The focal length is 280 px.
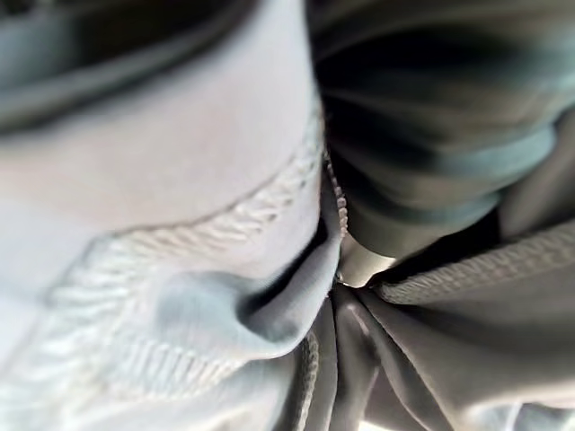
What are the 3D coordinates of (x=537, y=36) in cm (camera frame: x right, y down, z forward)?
(3.8, -3.1, 4.3)

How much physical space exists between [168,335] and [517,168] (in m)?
0.082

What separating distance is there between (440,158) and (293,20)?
0.040 metres

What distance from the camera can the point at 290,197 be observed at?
0.065 m

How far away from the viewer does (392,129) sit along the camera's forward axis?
65 millimetres

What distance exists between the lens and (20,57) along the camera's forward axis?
0.144 feet

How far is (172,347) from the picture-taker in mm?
59

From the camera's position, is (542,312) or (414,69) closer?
(414,69)

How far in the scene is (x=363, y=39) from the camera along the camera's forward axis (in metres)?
0.053

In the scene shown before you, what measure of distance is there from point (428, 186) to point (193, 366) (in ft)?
0.220

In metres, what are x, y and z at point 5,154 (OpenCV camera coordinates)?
(-0.041, -0.011, 0.040)

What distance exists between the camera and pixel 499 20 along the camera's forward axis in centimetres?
4.3

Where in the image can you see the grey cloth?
(179, 233)

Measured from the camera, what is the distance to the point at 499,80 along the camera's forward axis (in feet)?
0.158

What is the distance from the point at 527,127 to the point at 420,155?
1.9 centimetres

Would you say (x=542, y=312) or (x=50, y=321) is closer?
(x=50, y=321)

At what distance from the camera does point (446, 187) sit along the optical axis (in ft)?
0.212
